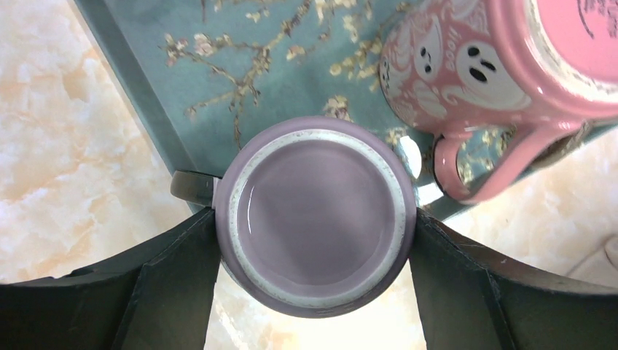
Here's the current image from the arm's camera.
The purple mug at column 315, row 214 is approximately 0.077 meters in width.
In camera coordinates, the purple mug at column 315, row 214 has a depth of 0.125 meters.
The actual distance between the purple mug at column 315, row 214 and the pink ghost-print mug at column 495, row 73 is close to 0.088 meters.
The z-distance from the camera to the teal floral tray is 0.204 meters.
